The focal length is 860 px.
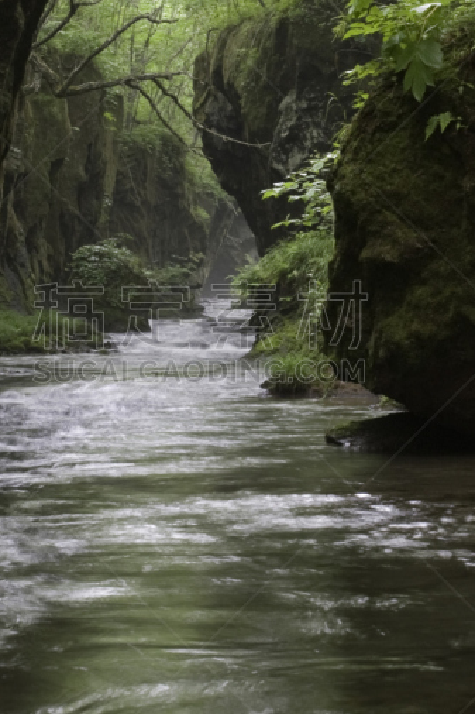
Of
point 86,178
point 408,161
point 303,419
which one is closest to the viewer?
point 408,161

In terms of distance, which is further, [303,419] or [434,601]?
[303,419]

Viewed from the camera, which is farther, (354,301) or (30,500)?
(354,301)

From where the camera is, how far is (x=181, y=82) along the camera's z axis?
3606cm

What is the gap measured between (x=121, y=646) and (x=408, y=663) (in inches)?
32.8

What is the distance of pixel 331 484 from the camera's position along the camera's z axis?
5054mm

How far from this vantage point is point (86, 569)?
340 cm

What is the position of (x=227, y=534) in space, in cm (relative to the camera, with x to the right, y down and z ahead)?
(-5, 80, 396)

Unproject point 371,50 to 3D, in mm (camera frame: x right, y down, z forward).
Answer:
(2649, -6076, 17120)

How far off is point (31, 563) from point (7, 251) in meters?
18.1

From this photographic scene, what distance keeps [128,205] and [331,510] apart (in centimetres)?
2968

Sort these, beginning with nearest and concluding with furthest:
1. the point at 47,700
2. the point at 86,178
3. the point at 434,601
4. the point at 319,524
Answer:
the point at 47,700 → the point at 434,601 → the point at 319,524 → the point at 86,178

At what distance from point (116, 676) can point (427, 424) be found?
13.9ft

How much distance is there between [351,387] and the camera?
10.7 meters

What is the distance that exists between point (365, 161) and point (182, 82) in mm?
29997

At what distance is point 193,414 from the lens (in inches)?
345

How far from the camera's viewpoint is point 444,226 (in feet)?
18.5

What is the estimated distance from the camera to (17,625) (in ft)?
9.04

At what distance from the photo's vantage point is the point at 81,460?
6062mm

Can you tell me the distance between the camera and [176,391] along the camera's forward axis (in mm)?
10819

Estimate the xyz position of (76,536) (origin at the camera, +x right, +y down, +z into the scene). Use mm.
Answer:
(-726, 811, 3894)

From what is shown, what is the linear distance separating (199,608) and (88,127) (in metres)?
23.2
